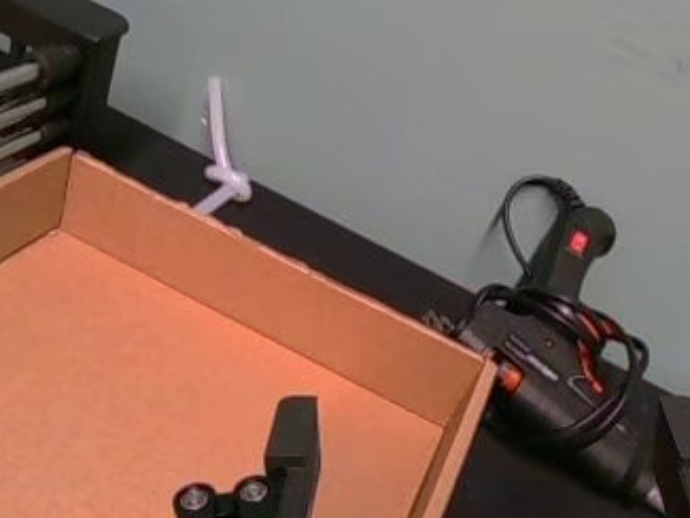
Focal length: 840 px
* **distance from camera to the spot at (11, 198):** 341 mm
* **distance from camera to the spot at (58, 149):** 359 mm
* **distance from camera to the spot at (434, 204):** 436 mm
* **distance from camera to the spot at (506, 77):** 391 mm
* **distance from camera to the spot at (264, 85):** 444 mm
